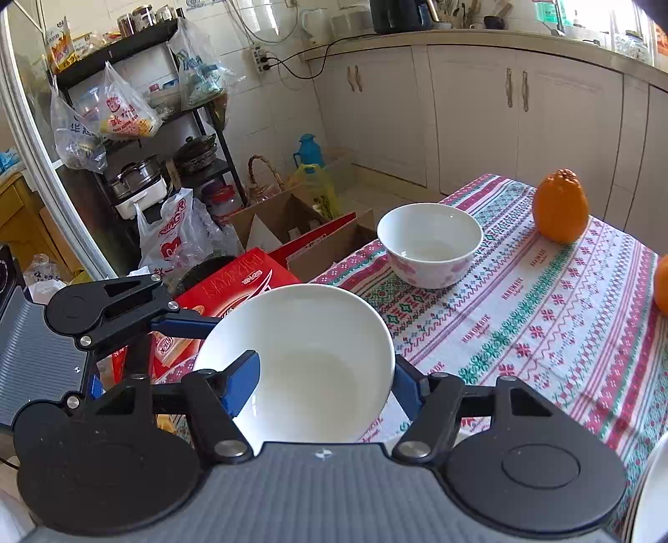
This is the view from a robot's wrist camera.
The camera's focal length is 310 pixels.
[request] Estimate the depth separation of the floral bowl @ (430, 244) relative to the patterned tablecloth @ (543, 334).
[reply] 4.0in
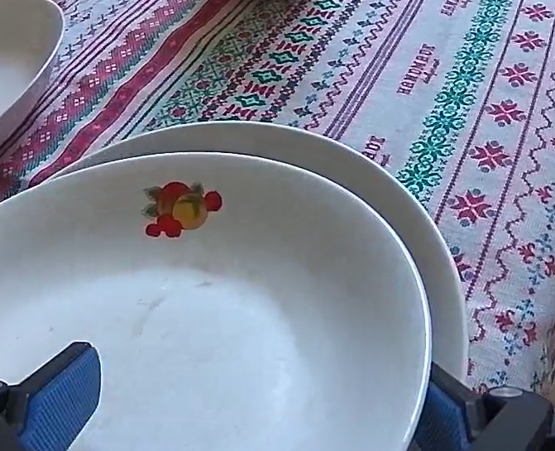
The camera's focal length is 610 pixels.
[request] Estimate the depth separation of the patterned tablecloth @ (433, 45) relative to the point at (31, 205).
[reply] 4.2in
